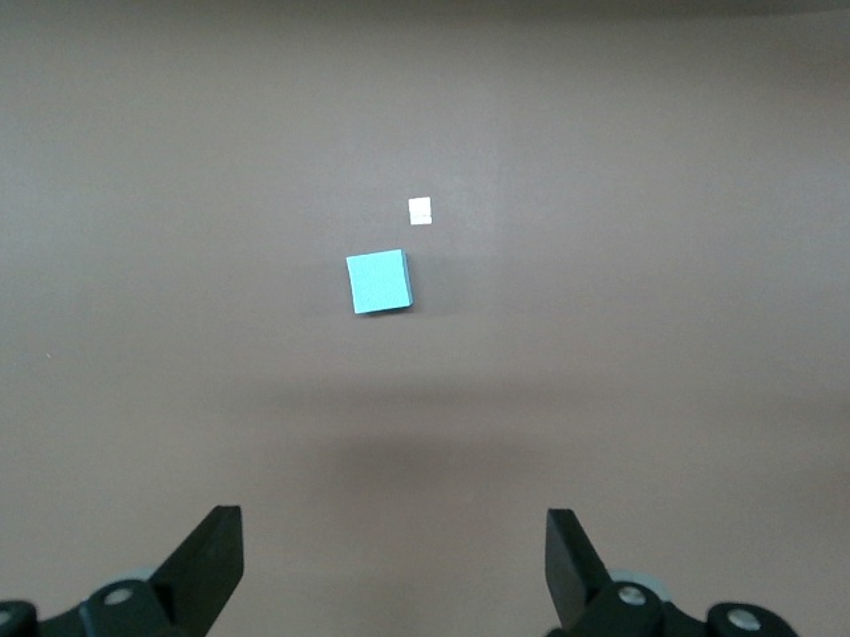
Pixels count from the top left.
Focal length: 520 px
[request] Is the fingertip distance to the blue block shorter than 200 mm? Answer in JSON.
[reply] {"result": false}
